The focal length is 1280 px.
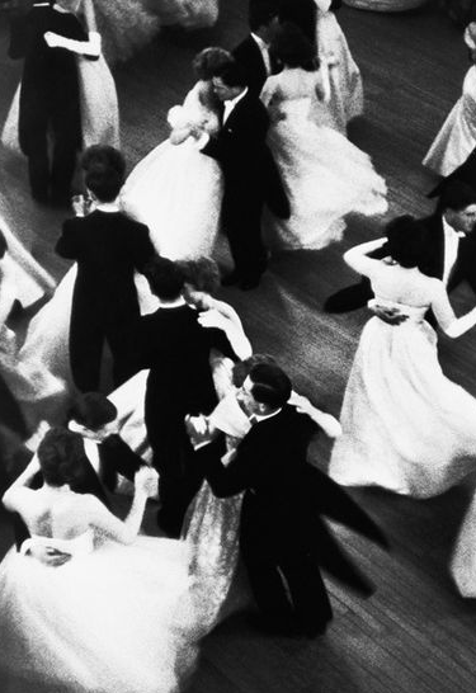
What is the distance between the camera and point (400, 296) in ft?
14.5

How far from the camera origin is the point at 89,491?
3.72 meters

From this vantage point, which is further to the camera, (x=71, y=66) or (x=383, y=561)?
(x=71, y=66)

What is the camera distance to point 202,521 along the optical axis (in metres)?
4.29

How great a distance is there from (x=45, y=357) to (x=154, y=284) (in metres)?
0.88

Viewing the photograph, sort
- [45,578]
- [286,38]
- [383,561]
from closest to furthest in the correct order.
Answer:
[45,578], [383,561], [286,38]

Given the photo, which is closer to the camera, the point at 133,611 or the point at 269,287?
the point at 133,611

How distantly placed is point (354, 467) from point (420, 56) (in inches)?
98.0

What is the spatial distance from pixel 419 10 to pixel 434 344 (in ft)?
8.37

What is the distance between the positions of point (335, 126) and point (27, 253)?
1.66 metres

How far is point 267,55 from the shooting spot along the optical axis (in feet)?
18.3

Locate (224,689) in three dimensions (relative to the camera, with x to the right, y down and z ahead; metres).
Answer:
(-0.05, 1.11, 4.12)

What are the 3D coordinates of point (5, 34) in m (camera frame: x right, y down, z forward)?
(-1.06, -1.43, 5.88)

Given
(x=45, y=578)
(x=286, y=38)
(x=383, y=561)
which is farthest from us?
(x=286, y=38)

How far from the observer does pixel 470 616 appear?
14.2 feet

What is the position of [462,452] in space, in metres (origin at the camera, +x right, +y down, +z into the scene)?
(0.82, 0.39, 4.67)

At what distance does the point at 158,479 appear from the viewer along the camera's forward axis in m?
4.40

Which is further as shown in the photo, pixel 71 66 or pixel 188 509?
pixel 71 66

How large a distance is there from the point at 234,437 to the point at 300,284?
173 cm

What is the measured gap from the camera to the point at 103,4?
6.03 meters

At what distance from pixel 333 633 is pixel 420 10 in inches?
139

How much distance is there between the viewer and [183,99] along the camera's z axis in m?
5.92

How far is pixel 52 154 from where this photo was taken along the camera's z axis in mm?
5772
